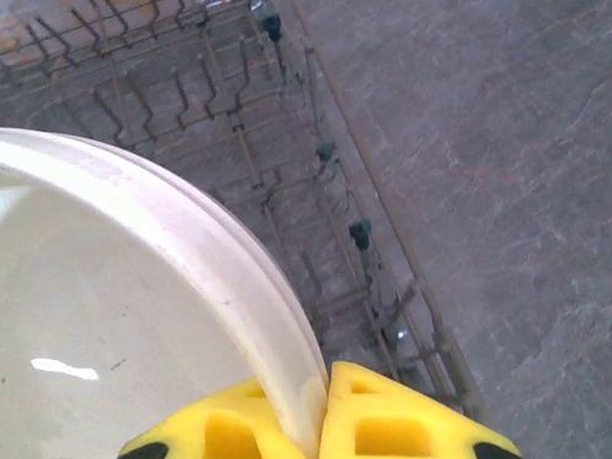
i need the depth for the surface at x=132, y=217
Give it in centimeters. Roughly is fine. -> 6
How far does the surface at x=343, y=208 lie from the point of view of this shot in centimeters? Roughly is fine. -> 40
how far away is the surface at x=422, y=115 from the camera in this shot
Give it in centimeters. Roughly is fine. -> 42
